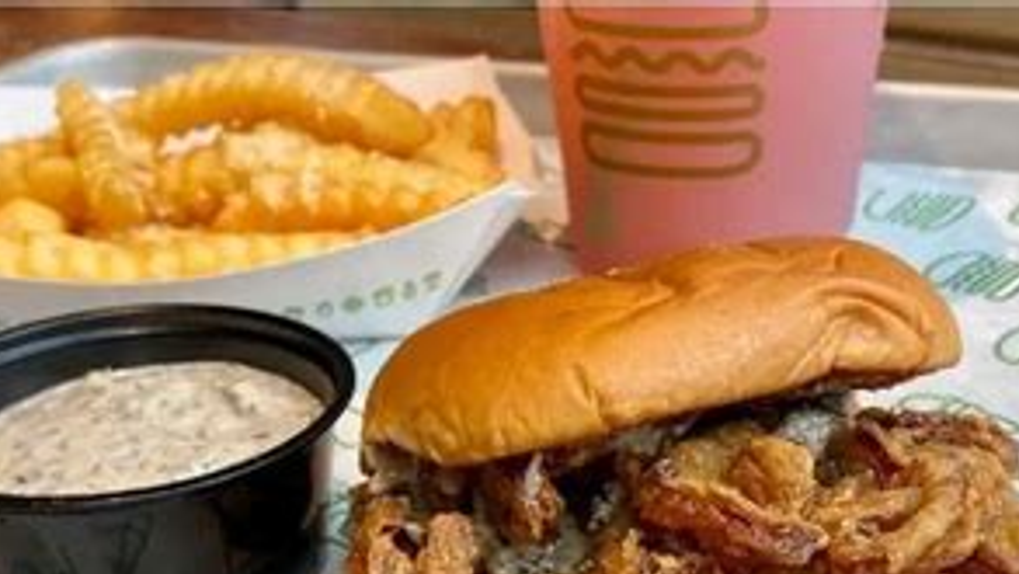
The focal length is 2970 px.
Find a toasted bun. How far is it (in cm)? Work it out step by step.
Position in the image: (655, 349)
Opposite edges: (370, 405), (940, 300)
Size in the image = √((940 − 370)² + (405 − 300)²) = 580 px
Physical size ≈ 8.9 cm
Distance = focal length × physical size / size in the image = 2970 × 8.9 / 580 = 45.6 cm
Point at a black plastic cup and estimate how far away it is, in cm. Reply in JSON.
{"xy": [119, 533], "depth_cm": 49.5}
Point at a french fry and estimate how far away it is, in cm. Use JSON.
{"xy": [113, 255], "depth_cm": 59.1}
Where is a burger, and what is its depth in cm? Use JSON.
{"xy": [707, 561], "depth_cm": 44.6}
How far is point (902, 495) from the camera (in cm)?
44.8
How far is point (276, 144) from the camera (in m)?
0.61
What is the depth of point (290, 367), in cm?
54.5
